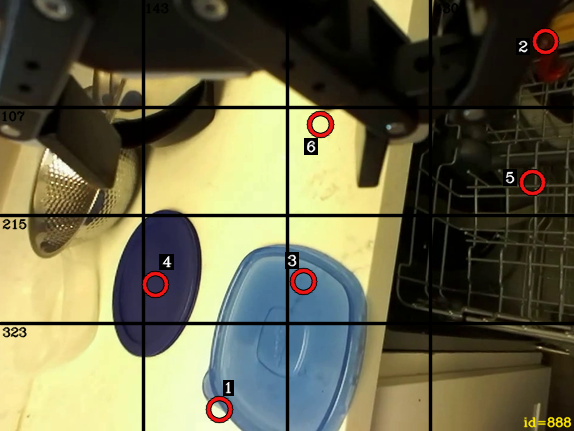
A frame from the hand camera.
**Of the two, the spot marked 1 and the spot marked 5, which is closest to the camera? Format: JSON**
{"result": "spot marked 1"}

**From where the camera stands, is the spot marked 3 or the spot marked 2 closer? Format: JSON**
{"result": "spot marked 3"}

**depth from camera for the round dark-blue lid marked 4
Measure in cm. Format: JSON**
{"result_cm": 56.3}

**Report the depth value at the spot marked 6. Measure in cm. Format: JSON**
{"result_cm": 44.1}

